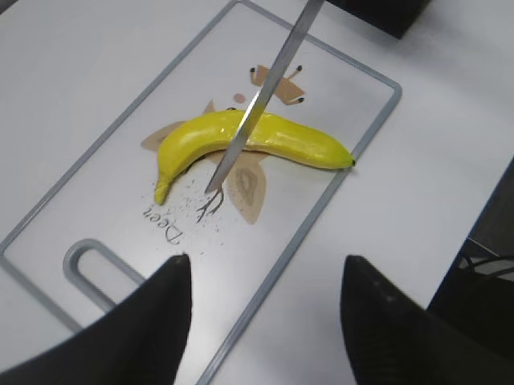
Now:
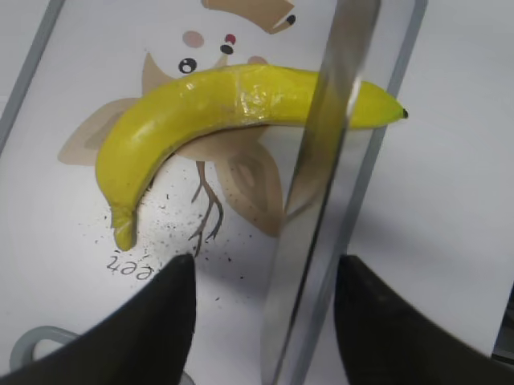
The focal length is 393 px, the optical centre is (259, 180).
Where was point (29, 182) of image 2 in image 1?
[120, 153]
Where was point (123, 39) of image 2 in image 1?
[199, 91]
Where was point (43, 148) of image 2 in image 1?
[135, 137]
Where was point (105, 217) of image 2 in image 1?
[153, 184]
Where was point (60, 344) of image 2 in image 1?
[98, 253]
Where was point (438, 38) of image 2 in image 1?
[395, 131]
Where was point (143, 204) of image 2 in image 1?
[177, 182]
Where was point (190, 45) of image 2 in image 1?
[237, 101]
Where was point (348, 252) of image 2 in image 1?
[300, 252]
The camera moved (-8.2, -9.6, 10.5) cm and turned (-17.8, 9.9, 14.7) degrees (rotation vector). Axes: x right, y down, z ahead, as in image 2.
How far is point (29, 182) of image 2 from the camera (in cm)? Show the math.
Match in image 1: (120, 153)
Lens distortion: small
With the camera's turn undone = (120, 153) rotated by (17.8, -9.9, -14.7) degrees = (7, 69)
Parallax in y = 69 - 182 = -113 px
Pixels from centre = 69 - 180 = -111 px
Depth = (focal length · move down - pixels from centre · move ahead) / parallax = (393 · (-9.6) - (-111) · 10.5) / (-113) = (-3772.8 - (-1165.5)) / (-113) = -2607.3 / (-113) = 23.1 cm
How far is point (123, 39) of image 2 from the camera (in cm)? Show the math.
Match in image 1: (199, 91)
Lens distortion: small
With the camera's turn undone = (199, 91) rotated by (17.8, -9.9, -14.7) degrees = (72, -27)
Parallax in y = -27 - 39 = -66 px
Pixels from centre = -27 - 180 = -207 px
Depth = (focal length · move down - pixels from centre · move ahead) / parallax = (393 · (-9.6) - (-207) · 10.5) / (-66) = (-3772.8 - (-2173.5)) / (-66) = -1599.3 / (-66) = 24.2 cm
